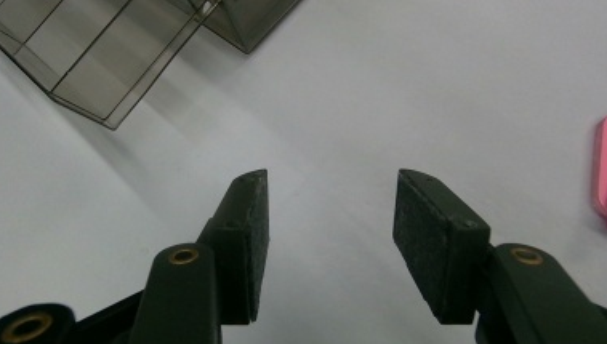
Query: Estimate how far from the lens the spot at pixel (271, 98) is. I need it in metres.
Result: 0.180 metres
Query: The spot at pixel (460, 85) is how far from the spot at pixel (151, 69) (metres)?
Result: 0.141 metres
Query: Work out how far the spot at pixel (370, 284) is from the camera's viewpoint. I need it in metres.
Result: 0.144 metres
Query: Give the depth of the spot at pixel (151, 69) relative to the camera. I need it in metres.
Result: 0.150 metres
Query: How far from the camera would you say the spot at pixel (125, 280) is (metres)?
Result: 0.160 metres
